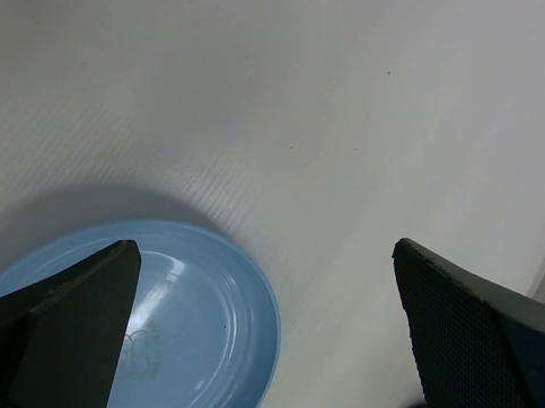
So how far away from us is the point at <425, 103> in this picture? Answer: Roughly 0.334 metres from the viewpoint.
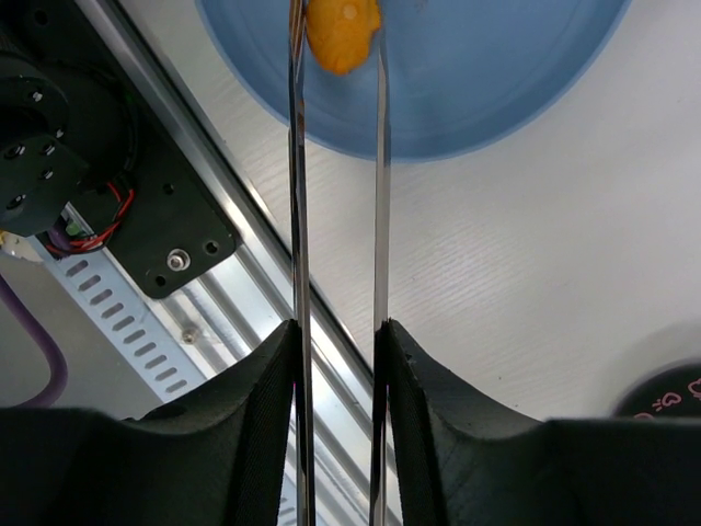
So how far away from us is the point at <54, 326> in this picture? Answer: Roughly 0.283 metres from the viewpoint.
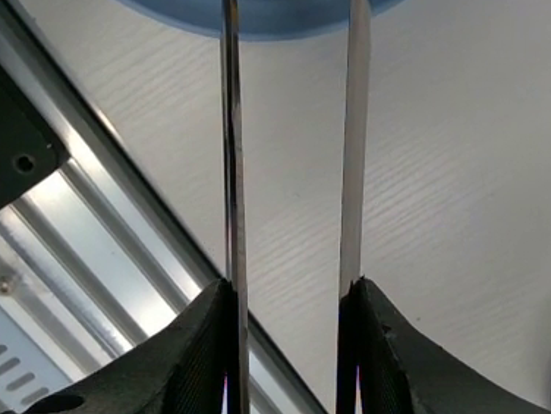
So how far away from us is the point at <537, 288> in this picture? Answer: Roughly 0.278 metres from the viewpoint.
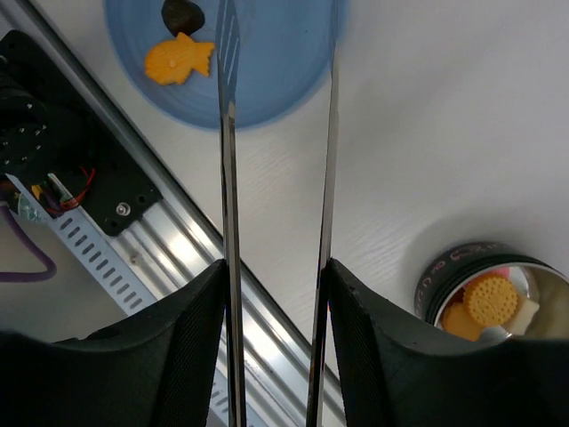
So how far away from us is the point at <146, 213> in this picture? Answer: Roughly 0.344 metres from the viewpoint.
